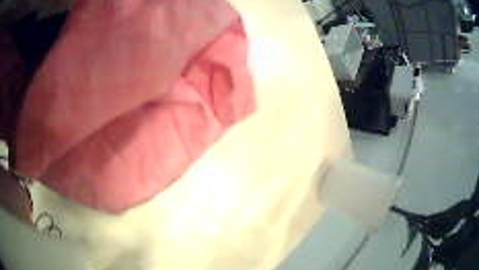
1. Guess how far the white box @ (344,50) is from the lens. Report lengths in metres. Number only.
1.199
